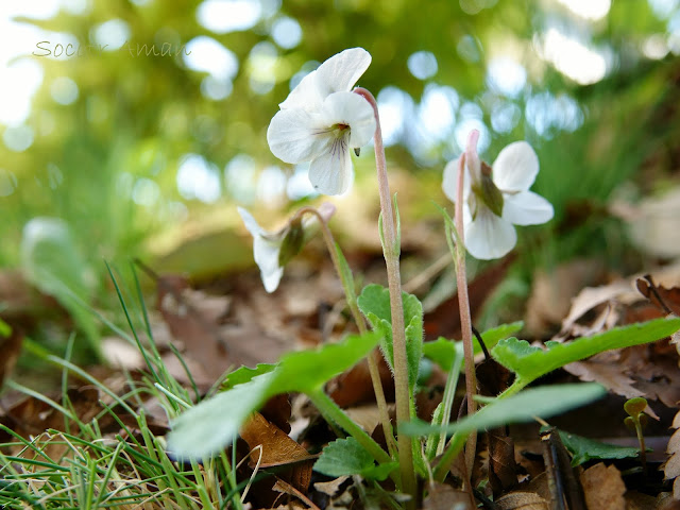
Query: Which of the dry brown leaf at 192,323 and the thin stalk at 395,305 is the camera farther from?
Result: the dry brown leaf
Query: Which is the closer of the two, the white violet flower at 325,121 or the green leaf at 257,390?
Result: the green leaf
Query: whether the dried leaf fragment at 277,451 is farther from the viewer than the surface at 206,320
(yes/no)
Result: no
